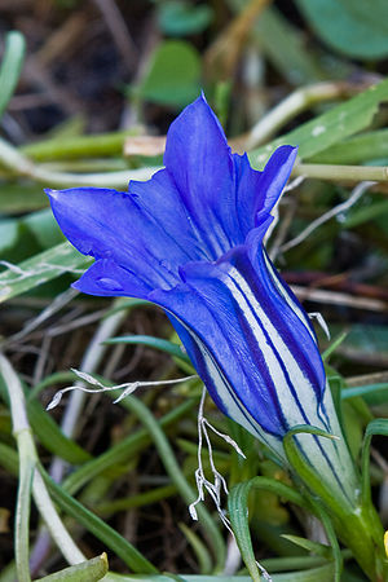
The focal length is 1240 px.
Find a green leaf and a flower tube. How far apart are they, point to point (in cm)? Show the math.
Green leaf: at (98, 528), depth: about 16.1 cm
Flower tube: at (214, 282), depth: about 14.0 cm
Gap across the image: about 3.5 cm
Depth gap = 16.1 - 14.0 = 2.1 cm
Straight-line distance = sqrt(gap across the image^2 + depth gap^2) = sqrt(3.5^2 + 2.1^2) = 4.1 cm
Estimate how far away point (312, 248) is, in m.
0.226
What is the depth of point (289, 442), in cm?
14.7
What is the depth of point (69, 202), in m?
0.142
